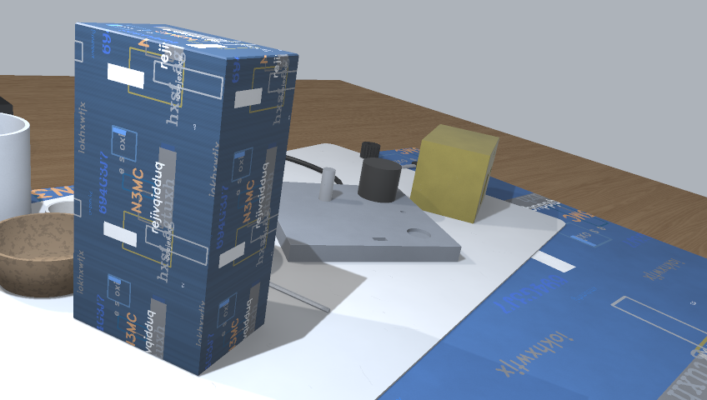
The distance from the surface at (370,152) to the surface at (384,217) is 26 centimeters.
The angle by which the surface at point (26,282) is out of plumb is 15 deg.
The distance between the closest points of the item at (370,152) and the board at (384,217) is 15 centimeters.
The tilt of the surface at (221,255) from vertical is 0 deg.
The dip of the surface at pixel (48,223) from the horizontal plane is 85 deg.
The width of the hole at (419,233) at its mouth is 2 centimeters.
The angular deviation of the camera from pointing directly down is 71 deg.
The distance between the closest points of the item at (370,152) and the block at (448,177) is 9 centimeters.
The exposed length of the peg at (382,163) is 4 centimeters.
